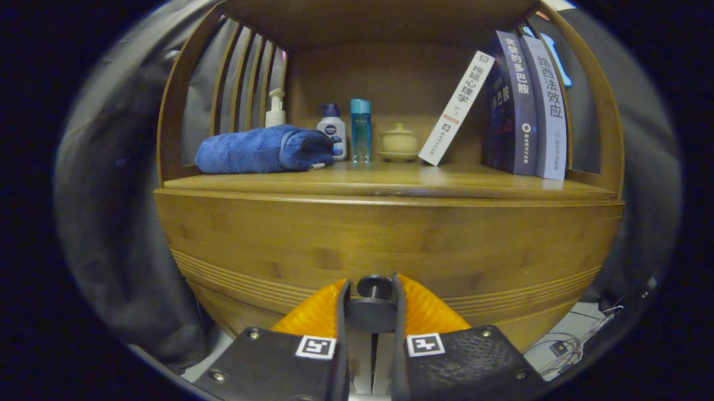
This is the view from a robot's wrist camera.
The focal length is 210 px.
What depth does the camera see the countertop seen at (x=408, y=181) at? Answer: It's 15 centimeters away.
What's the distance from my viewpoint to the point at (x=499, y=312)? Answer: I'd estimate 14 centimeters.
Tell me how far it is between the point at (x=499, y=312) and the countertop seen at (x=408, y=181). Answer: About 16 centimeters, straight-line.
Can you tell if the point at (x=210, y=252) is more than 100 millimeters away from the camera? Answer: yep
